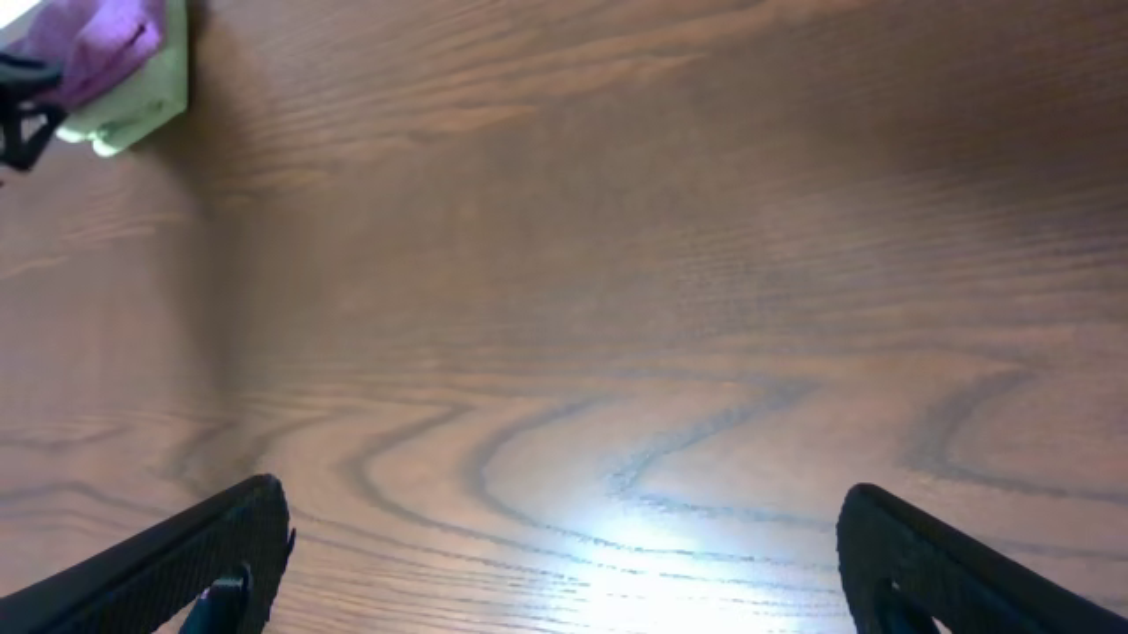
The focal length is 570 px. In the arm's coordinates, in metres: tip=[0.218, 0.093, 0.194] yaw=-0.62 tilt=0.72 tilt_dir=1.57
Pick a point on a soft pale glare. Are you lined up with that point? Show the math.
Soft pale glare: pixel (656, 525)
Where the gripper would land if it went straight down: (750, 440)
Gap right in the picture ≈ -0.047 m
Gap up in the picture ≈ -0.045 m
Picture right, in the arm's axes = (cos(yaw), sin(yaw)) = (cos(-0.62), sin(-0.62)) = (0.814, -0.581)
Picture up, in the arm's axes = (-sin(yaw), cos(yaw)) = (0.581, 0.814)
Move = gap right * picture right + gap up * picture up = -0.047 * (0.814, -0.581) + (-0.045) * (0.581, 0.814) = (-0.064, -0.009) m
Target = tip + move = (0.218, 0.093) + (-0.064, -0.009) = (0.154, 0.084) m
Distance to move = sqrt((-0.064)^2 + (-0.009)^2) = 0.065 m
Lined up (within 0.02 m)? 0.065 >= 0.02, so no
